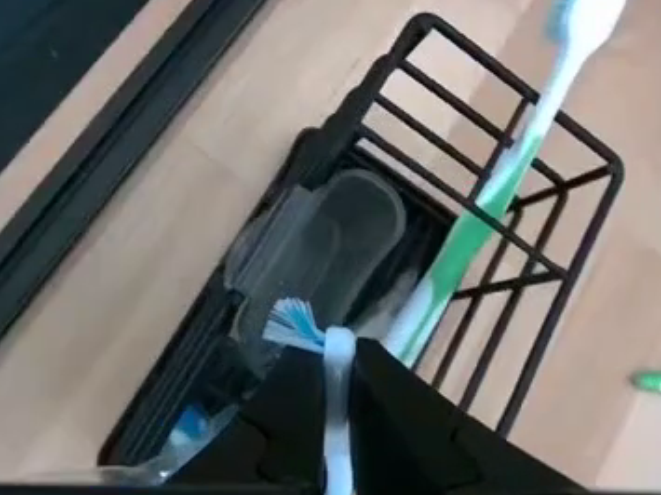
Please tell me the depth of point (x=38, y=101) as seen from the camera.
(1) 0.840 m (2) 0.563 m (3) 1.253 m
(2)
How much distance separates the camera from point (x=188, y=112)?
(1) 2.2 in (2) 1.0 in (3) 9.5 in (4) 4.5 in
(3)
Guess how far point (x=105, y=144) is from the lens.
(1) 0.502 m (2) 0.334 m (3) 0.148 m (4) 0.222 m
(4)
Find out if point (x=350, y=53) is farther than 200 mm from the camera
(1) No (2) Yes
(2)
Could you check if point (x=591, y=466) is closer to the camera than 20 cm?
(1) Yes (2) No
(2)
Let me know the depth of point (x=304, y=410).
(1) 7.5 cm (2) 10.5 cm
(1)
